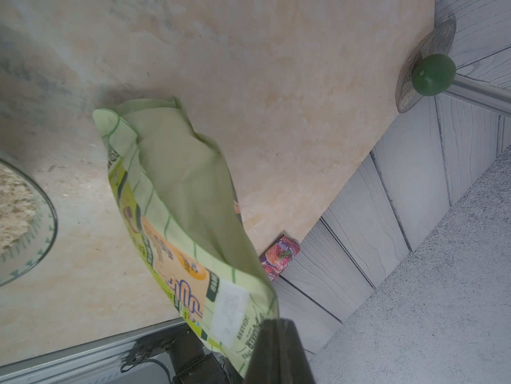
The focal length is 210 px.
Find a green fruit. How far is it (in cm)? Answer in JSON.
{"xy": [435, 69], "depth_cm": 39.1}
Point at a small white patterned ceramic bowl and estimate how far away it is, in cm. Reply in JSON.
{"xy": [34, 244], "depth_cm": 15.6}
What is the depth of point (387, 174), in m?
0.55
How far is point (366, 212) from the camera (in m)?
0.58
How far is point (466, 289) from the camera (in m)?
0.49
